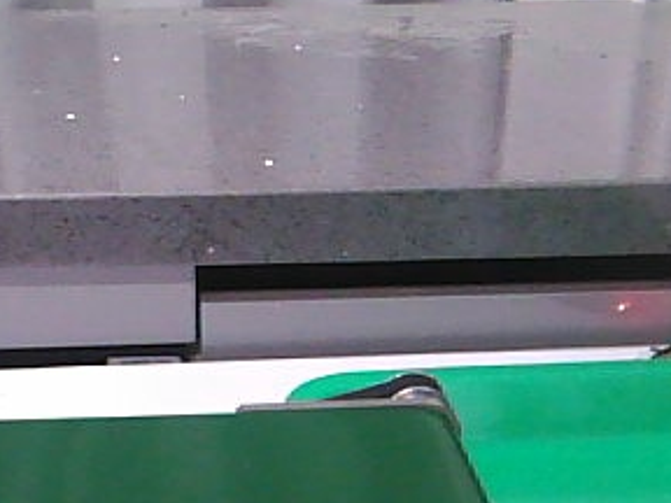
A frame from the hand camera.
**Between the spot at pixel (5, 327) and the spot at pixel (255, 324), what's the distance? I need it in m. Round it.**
0.13

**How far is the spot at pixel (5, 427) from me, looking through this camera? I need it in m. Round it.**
0.39

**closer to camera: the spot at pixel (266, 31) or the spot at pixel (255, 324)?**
spot at pixel (255, 324)

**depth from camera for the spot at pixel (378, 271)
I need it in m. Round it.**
0.61

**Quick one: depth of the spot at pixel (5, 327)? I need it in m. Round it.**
0.59

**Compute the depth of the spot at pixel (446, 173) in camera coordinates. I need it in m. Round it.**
0.61

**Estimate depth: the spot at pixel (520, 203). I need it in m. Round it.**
0.59

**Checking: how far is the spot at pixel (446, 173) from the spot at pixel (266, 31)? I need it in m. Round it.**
0.45

